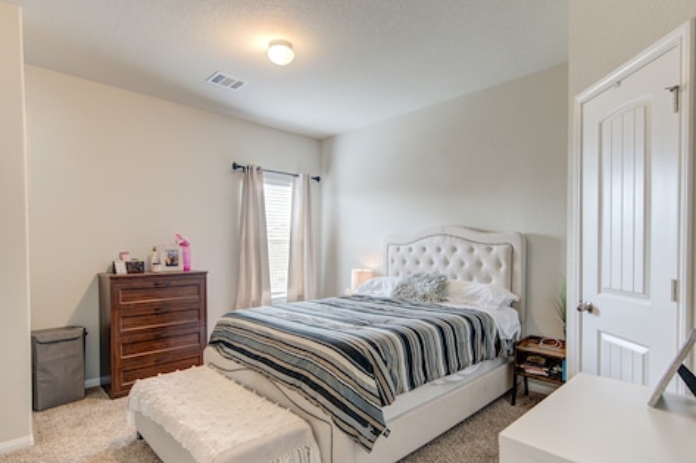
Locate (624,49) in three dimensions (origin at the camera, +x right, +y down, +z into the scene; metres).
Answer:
(1.36, -0.89, 1.92)

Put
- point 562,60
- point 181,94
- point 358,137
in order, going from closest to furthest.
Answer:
point 562,60 < point 181,94 < point 358,137

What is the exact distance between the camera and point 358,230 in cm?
496

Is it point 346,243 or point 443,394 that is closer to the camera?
point 443,394

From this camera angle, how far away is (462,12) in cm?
254

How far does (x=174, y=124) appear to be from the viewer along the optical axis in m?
4.02

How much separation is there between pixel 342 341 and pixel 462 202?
2.41 m

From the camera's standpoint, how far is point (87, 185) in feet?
11.4

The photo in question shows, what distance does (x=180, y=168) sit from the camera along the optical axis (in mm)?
4053

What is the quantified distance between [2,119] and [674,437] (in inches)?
140

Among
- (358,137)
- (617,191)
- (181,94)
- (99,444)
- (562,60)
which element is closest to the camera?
(617,191)

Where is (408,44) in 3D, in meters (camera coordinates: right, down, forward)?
(0.45, -1.40, 2.93)

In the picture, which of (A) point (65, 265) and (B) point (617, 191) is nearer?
(B) point (617, 191)

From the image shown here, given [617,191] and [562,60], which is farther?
[562,60]

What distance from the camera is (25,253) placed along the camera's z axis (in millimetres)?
2382

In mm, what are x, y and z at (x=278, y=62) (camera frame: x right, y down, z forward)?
(-526, -1269, 2914)

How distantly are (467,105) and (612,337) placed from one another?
8.86 ft

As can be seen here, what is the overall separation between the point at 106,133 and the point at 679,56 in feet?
13.6

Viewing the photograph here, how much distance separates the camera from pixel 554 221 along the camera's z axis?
3.26 meters

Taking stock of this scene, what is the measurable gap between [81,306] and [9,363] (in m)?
1.16

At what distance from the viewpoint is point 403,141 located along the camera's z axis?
4501 millimetres

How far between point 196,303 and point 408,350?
91.8 inches

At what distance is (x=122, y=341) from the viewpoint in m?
3.14
